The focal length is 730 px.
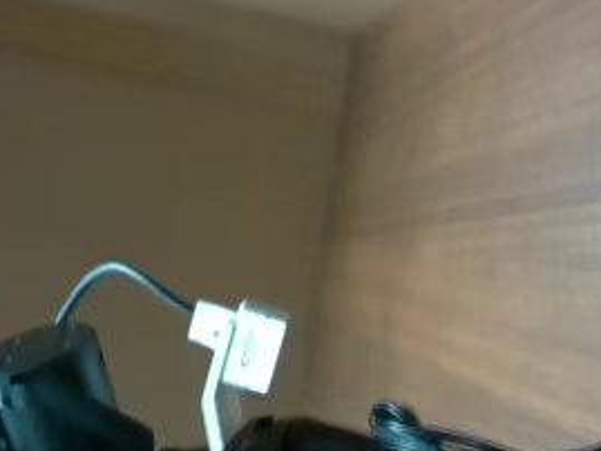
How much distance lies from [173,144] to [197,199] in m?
0.080

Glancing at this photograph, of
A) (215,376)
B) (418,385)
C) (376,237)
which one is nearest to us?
(215,376)

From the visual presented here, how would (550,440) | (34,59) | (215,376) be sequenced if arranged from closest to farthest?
(215,376) < (550,440) < (34,59)

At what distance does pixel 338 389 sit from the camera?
2.862ft

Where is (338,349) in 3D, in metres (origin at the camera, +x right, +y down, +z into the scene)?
(0.047, 0.155, 0.893)

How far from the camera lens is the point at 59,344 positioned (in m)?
0.328

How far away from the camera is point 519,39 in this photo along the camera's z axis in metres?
0.584

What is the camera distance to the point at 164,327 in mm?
972

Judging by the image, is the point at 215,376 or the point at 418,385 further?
the point at 418,385

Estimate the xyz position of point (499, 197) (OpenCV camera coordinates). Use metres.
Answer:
(0.156, -0.021, 0.574)

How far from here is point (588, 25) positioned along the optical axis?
1.630 feet

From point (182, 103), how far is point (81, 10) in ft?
0.560

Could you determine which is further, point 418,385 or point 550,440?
point 418,385

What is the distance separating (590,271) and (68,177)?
69.7 cm

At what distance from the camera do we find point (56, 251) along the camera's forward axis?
37.15 inches

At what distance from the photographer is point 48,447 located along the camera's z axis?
322 mm

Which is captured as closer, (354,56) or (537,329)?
(537,329)

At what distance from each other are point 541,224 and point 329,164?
0.524m

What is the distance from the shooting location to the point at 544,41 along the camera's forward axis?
0.547m

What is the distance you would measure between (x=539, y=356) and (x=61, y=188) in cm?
67.2

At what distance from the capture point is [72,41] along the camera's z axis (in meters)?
0.943

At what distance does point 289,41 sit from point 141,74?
0.662 ft

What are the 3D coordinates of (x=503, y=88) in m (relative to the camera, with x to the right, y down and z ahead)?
(0.163, -0.109, 0.595)
